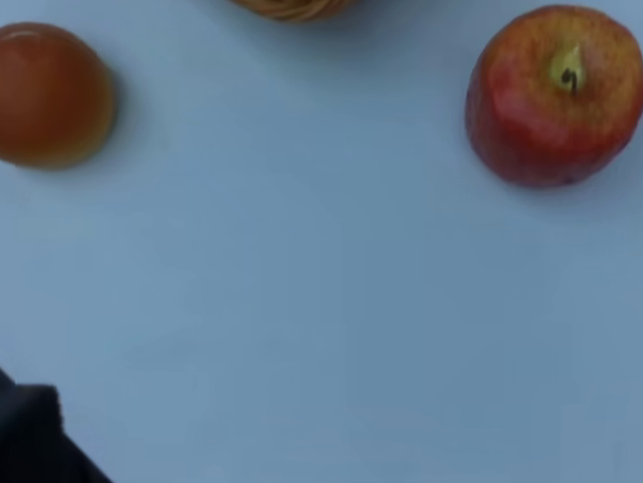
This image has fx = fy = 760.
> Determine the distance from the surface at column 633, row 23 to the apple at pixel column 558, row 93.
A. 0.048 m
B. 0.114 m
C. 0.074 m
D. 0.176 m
B
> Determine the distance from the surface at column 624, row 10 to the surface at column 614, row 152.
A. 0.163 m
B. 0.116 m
B
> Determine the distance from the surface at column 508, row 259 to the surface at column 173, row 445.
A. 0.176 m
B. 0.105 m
A
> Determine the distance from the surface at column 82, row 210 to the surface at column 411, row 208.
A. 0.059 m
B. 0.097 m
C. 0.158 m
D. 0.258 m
C
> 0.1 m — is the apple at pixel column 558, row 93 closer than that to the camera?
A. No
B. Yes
A
